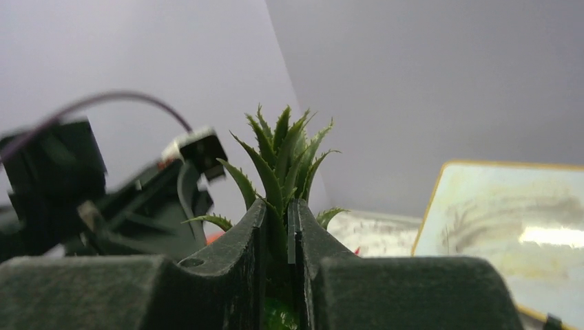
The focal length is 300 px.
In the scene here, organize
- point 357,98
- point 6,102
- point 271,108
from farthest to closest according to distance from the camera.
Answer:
point 271,108 > point 357,98 > point 6,102

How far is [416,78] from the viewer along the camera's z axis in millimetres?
623

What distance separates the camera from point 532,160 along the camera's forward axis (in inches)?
20.35

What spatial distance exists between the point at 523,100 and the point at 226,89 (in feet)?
2.115

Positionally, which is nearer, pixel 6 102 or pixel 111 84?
pixel 6 102

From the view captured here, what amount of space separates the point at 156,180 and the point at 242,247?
0.633ft

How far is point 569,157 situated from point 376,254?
1.251 feet

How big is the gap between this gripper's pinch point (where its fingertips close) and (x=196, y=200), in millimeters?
136

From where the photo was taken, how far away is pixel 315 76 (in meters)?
0.839

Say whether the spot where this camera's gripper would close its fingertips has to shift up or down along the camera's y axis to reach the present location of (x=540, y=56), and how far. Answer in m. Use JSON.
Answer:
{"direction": "up", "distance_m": 0.191}

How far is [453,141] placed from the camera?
613mm

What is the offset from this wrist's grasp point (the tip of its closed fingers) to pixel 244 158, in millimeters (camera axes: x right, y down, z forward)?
(-129, -42, 673)

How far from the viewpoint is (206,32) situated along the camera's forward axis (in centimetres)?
75.8

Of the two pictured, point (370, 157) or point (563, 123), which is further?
point (370, 157)

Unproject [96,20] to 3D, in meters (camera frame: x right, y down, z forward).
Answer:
(-0.414, -0.308, 0.618)

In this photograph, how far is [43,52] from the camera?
0.567m

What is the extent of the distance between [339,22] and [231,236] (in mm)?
730

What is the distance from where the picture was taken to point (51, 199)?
270 millimetres

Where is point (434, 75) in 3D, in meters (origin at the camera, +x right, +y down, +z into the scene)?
(0.280, -0.183, 0.593)

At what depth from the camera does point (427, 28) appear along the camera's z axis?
569 mm

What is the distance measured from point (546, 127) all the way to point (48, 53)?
0.910 m

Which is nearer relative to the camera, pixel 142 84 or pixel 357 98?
pixel 142 84

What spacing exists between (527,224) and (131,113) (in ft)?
2.507

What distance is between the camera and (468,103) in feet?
1.847

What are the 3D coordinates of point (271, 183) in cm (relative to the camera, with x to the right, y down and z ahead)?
(-1.0, 0.7, 12.9)

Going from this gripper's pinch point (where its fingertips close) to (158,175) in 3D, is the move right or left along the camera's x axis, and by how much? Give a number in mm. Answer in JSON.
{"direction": "left", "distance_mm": 108}

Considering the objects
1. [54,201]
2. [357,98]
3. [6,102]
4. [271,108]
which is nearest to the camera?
[54,201]
